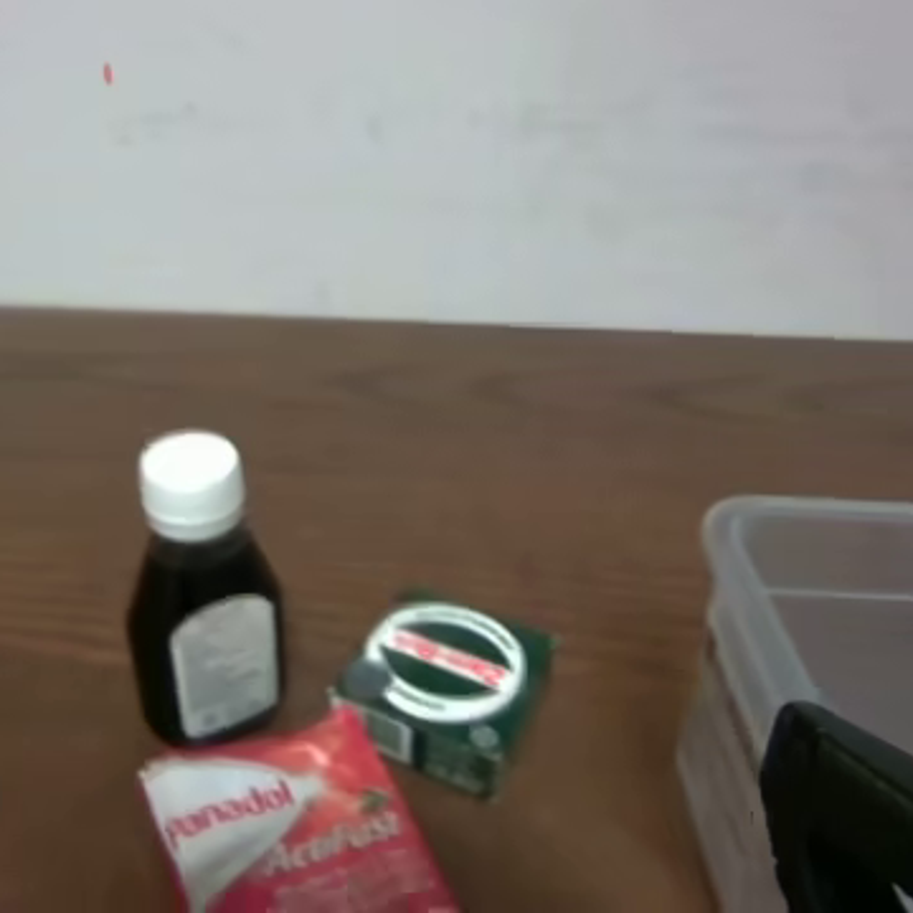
If someone blew on the red packet at pixel 300,830 from the side facing the middle of the photo, which way would it drift in the image, left or right? left
Reading the photo row by row from the top, which of the red packet at pixel 300,830 or the bottle at pixel 201,622 would you reach first? the bottle
